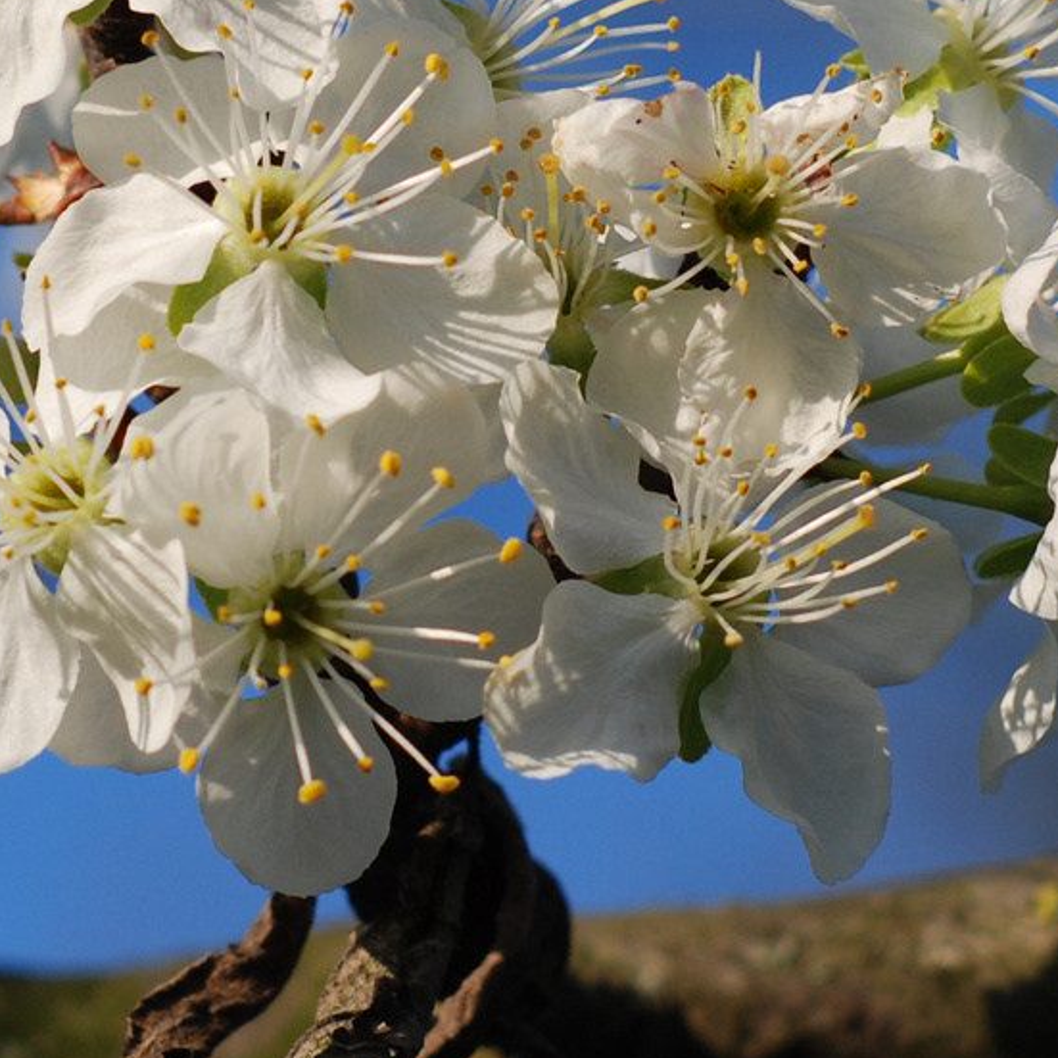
Question: What width must the gripper clear to close on the white blossom seen at <721, 584> (centimetres)?
Answer: 2.2 cm.

